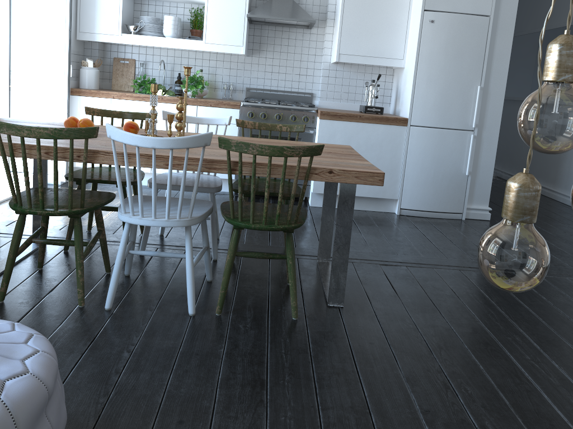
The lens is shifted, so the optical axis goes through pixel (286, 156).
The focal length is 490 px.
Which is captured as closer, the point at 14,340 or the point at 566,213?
the point at 14,340

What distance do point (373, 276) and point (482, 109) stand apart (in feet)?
7.42

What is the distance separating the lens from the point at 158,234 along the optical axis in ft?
10.9

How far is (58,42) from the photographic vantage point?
1262 cm

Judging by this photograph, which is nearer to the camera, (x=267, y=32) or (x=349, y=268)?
(x=349, y=268)

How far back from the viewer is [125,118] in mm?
3235

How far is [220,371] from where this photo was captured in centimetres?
182

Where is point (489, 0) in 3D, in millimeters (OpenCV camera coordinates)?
(1739, -1327, 4212)

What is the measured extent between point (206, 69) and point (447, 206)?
272 centimetres

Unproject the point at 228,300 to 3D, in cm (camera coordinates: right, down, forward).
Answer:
(-28, 71, 242)

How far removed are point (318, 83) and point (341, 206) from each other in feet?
9.52

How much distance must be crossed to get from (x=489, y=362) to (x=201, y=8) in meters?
4.12

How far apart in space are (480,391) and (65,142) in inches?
81.4

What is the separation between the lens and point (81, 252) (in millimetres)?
2235

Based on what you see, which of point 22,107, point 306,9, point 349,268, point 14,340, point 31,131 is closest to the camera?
point 14,340

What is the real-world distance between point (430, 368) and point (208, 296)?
1086 mm

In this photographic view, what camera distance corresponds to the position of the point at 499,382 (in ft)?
6.27

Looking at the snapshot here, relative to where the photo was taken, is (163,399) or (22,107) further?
(22,107)

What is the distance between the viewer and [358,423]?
1.61 m

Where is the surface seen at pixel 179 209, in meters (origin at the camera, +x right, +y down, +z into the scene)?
(-0.47, 0.24, 2.17)

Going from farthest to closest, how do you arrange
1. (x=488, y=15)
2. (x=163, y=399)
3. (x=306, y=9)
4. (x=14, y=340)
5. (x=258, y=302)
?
1. (x=306, y=9)
2. (x=488, y=15)
3. (x=258, y=302)
4. (x=163, y=399)
5. (x=14, y=340)

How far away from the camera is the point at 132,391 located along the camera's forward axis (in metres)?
1.66

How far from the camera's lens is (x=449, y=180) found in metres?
4.41
